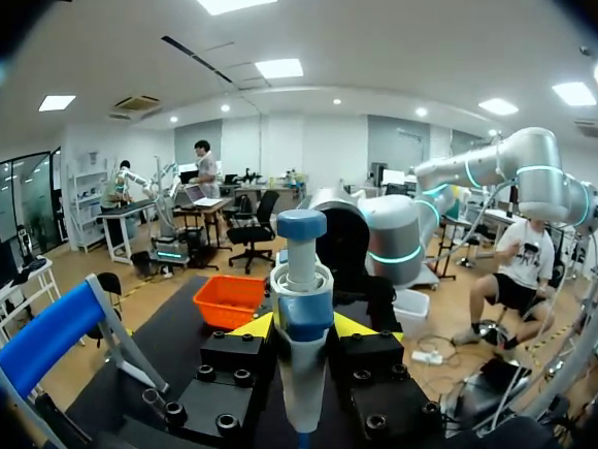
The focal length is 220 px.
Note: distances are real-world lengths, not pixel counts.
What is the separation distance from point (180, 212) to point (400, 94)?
3870 millimetres

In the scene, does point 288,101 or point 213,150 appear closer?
point 288,101

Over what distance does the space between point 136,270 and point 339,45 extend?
11.654 feet

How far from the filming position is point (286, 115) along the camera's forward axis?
15.366 feet

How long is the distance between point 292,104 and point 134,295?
14.471 feet

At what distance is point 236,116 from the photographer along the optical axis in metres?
4.966

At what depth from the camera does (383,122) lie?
15.472 feet

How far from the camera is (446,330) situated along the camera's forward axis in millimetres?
1353

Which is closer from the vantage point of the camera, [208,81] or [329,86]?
[208,81]

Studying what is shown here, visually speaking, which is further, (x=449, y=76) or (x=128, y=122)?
(x=128, y=122)

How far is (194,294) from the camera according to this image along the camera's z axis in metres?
0.672

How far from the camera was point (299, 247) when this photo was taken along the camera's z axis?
0.084 metres

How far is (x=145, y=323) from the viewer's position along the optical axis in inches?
19.17

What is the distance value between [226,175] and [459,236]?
5.233m

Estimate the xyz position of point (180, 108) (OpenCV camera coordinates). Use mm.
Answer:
(-2313, -2293, 3416)

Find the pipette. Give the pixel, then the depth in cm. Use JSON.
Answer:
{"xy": [300, 335], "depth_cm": 8.5}

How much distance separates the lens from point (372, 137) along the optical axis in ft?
15.936

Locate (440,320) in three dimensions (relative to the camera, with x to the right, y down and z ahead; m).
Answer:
(1.251, 0.834, 1.498)
